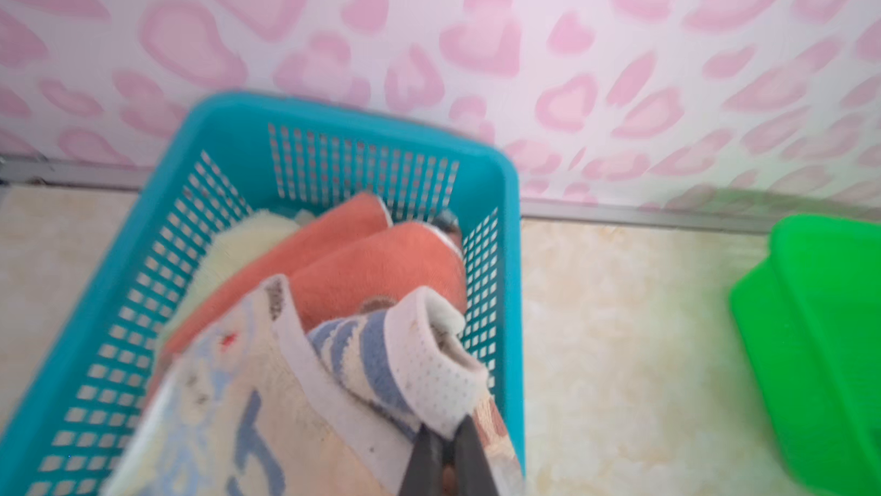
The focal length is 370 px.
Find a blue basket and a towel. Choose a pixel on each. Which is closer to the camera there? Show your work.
Blue basket: pixel (283, 157), depth ≈ 32.6 cm
Towel: pixel (395, 356), depth ≈ 9.1 cm
Compare the depths: 9.1 < 32.6
Answer: towel
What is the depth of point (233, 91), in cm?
29.3
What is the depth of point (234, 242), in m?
0.270
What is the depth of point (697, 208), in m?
0.493
